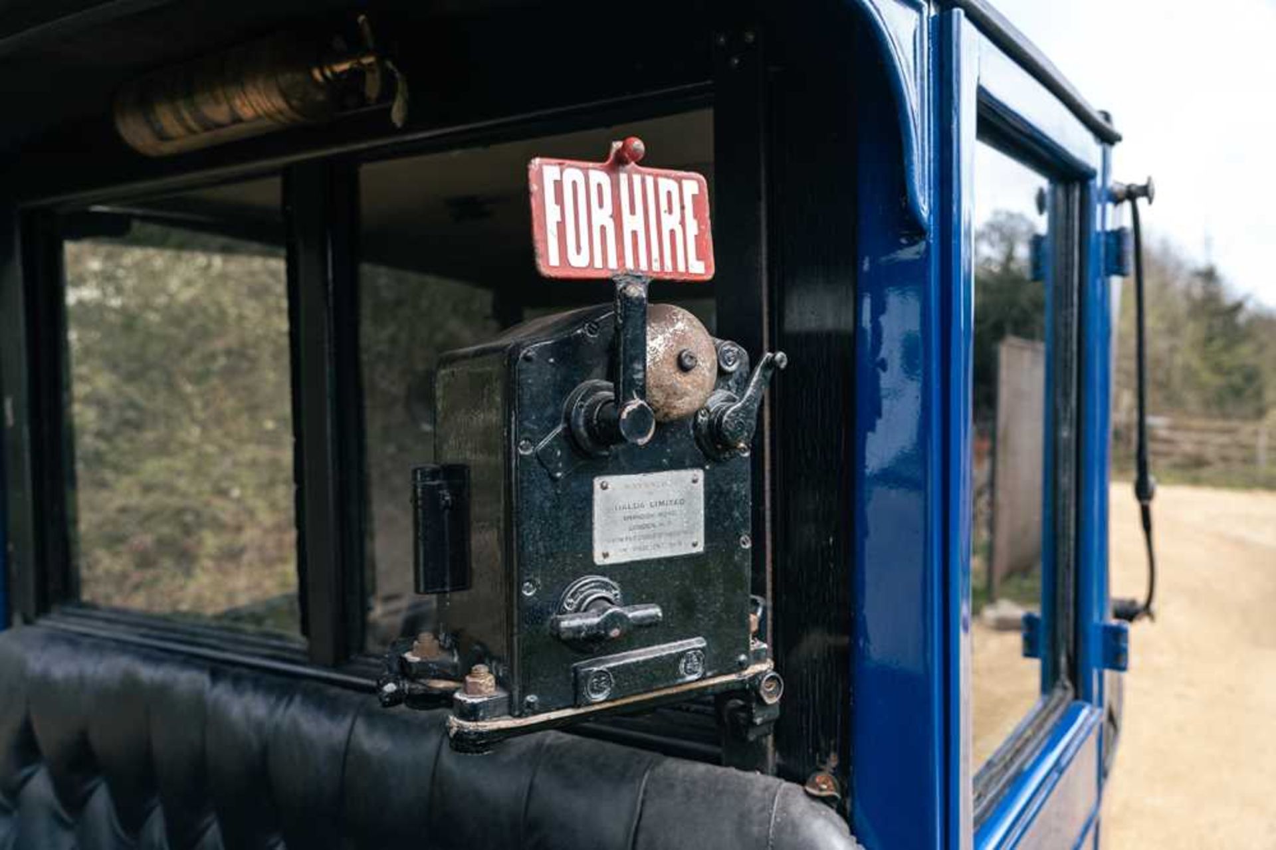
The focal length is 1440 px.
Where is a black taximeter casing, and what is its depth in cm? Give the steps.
Position in the image: (561, 516)
Edge pixels: (504, 336), (654, 688)
Size in the image = sqrt((654 - 504)^2 + (688 - 336)^2) = 383 px
Actual size: about 22.2 cm
Distance from the camera = focal length * actual size / size in the image = 1440 * 22.2 / 383 = 83.5 cm
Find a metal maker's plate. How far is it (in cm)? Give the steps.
Position in the image: (648, 516)
Edge pixels: (593, 529), (703, 502)
Size in the image = sqrt((703 - 593)^2 + (529 - 502)^2) = 113 px
Actual size: about 6.7 cm
Distance from the camera = focal length * actual size / size in the image = 1440 * 6.7 / 113 = 85.4 cm
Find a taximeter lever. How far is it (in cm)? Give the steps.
Position in the image: (625, 385)
Edge pixels: (604, 453), (640, 276)
Size in the image = sqrt((640 - 604)^2 + (453 - 276)^2) = 181 px
Actual size: about 10.0 cm
Distance from the camera = focal length * actual size / size in the image = 1440 * 10.0 / 181 = 79.6 cm
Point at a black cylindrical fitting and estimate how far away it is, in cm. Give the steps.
Position in the image: (440, 528)
Edge pixels: (440, 464), (442, 593)
Size in the image = sqrt((442 - 440)^2 + (593 - 464)^2) = 129 px
Actual size: about 7.8 cm
Distance from the camera = focal length * actual size / size in the image = 1440 * 7.8 / 129 = 87.1 cm
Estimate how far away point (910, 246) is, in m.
0.923
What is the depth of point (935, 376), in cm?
92.5
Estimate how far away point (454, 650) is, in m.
0.899
